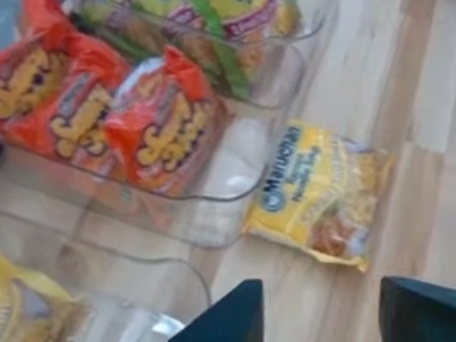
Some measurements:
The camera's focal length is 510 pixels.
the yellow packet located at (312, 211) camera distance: 442 mm
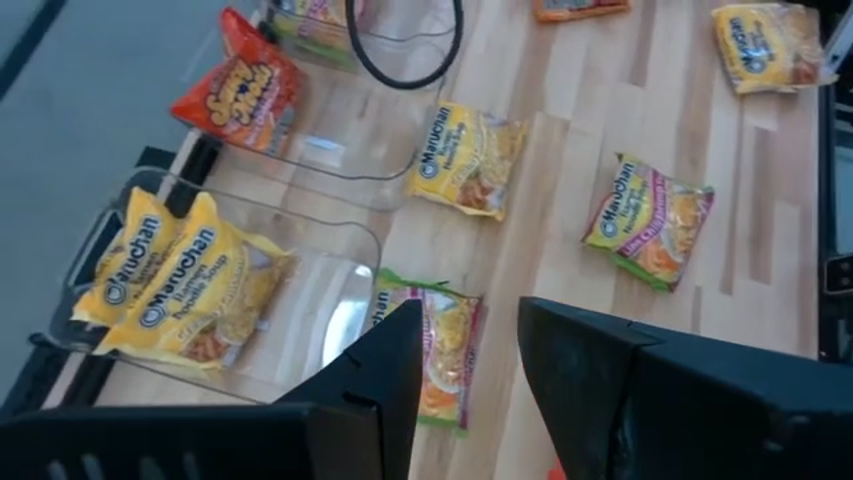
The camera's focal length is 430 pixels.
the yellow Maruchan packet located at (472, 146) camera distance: 491 mm
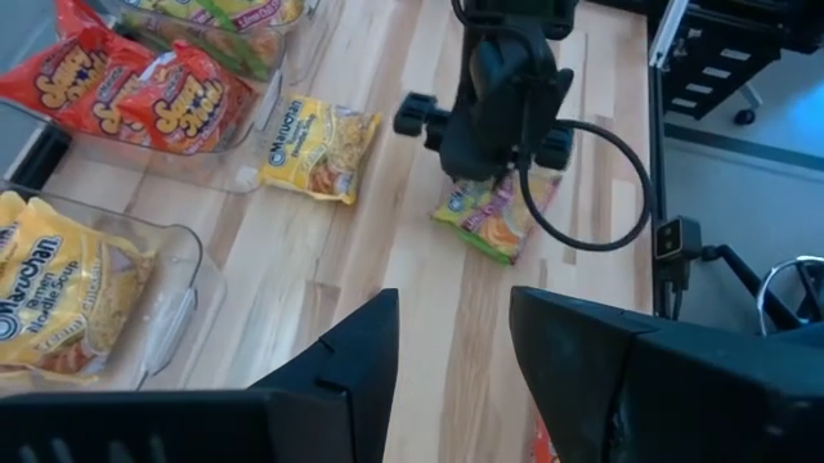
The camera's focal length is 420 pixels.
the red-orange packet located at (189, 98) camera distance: 435 mm
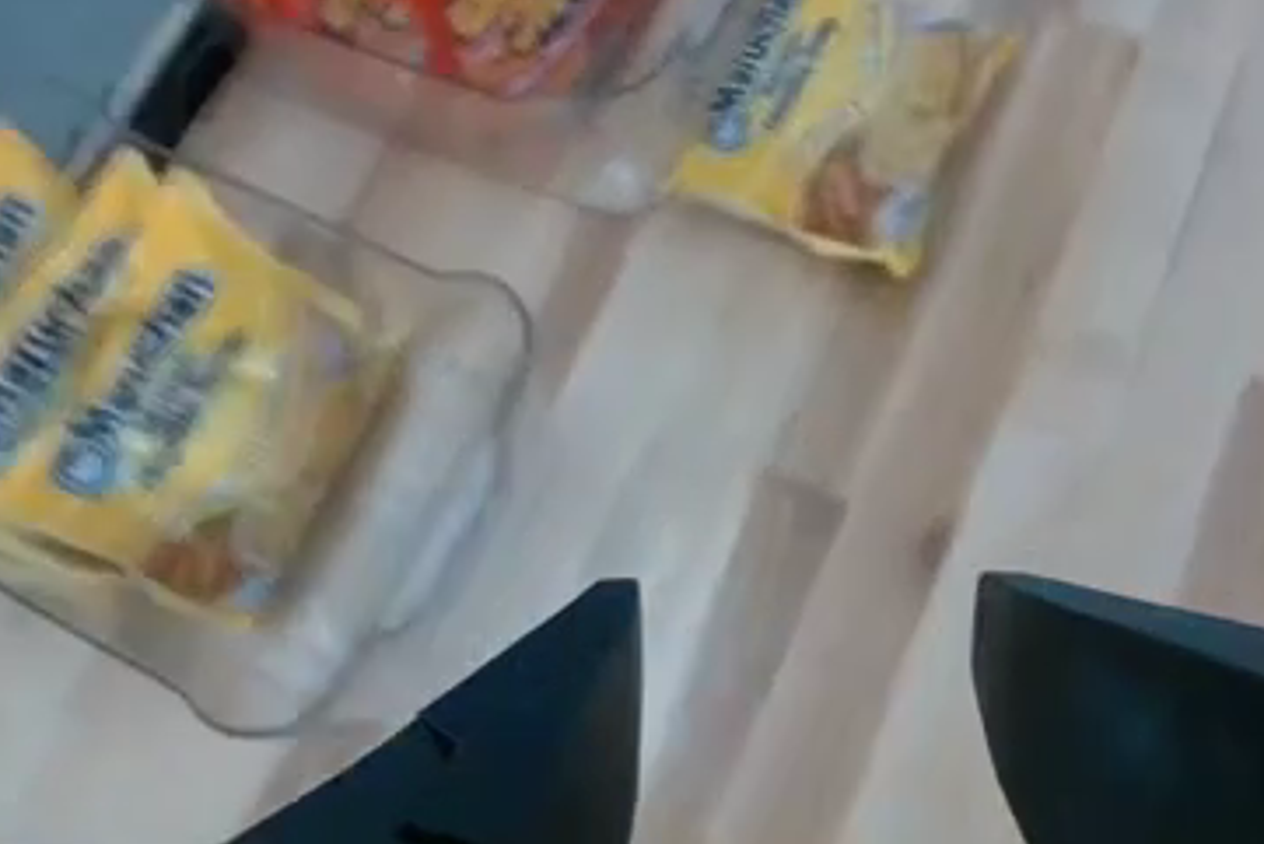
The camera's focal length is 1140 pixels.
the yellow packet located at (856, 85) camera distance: 479 mm
